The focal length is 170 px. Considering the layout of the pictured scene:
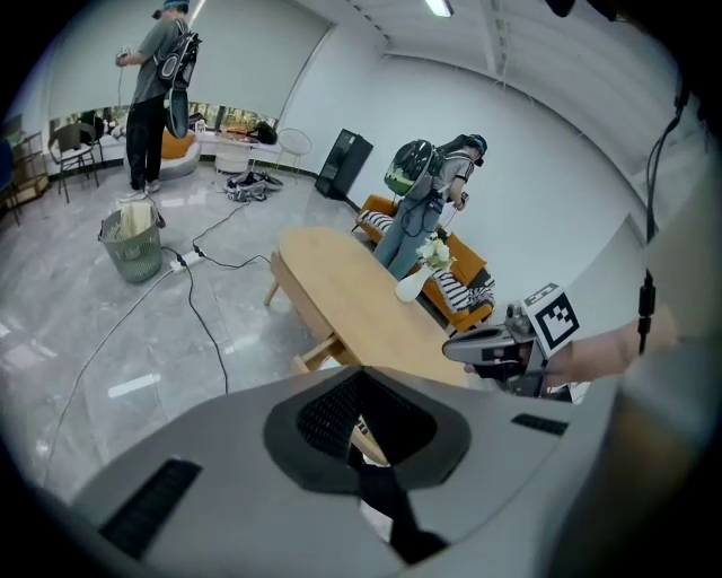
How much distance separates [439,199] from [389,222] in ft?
2.506

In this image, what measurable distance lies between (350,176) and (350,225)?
97.9 centimetres

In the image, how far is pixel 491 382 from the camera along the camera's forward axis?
4.758ft

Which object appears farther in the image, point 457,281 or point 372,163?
point 372,163

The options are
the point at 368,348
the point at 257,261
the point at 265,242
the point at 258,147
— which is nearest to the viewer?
the point at 368,348

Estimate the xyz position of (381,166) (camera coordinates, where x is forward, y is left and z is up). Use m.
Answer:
(2.232, -0.345, 1.766)

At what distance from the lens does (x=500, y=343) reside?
0.180 meters

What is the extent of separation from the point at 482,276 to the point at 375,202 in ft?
4.838

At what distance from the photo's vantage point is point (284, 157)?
2308mm

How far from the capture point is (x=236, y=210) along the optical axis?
4.193ft

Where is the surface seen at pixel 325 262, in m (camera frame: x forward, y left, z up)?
(0.694, 0.137, 0.093)

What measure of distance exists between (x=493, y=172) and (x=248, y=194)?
265.2 centimetres

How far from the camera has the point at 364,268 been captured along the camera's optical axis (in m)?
0.817

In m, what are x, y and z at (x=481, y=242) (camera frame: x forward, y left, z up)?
(1.692, -1.410, 0.495)

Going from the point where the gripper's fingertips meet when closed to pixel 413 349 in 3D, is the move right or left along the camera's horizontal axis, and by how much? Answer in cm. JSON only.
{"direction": "right", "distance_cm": 20.1}

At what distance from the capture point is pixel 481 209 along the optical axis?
1600 mm

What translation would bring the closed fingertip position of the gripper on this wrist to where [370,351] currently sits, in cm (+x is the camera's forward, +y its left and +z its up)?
(40.5, -2.9, -15.7)

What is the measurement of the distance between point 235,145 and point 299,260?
7.749ft

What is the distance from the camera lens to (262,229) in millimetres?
1296

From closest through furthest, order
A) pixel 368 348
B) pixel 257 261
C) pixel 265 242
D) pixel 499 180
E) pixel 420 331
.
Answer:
1. pixel 368 348
2. pixel 420 331
3. pixel 257 261
4. pixel 265 242
5. pixel 499 180

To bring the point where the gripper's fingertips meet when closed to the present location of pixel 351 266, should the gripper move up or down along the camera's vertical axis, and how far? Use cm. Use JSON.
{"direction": "up", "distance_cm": 13.5}

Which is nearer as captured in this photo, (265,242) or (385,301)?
(385,301)

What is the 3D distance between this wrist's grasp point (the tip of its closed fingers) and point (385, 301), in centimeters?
61.9

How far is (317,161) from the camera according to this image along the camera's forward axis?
2736mm

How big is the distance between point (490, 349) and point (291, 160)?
341.7 centimetres

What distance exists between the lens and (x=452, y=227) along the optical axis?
6.068 feet

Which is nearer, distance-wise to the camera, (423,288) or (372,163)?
(423,288)
